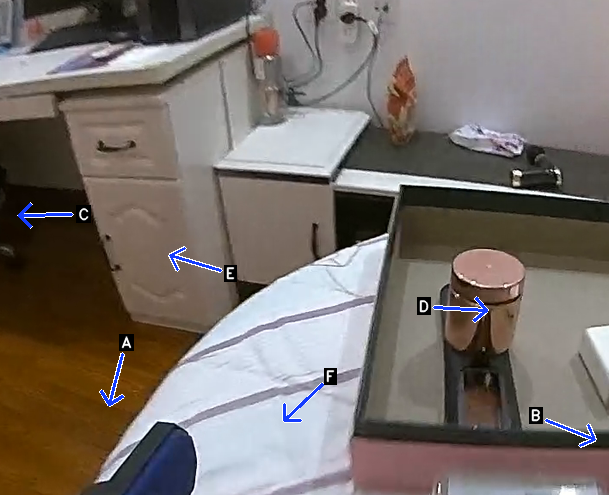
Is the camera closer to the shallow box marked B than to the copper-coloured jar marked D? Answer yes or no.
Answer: yes
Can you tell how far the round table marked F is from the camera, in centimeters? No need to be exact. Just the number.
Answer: 31
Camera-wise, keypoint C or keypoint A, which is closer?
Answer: keypoint A
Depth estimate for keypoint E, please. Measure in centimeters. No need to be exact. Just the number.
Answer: 130
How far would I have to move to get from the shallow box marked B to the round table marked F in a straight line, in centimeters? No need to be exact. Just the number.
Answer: 18
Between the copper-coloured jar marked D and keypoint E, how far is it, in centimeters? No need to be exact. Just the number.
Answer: 109
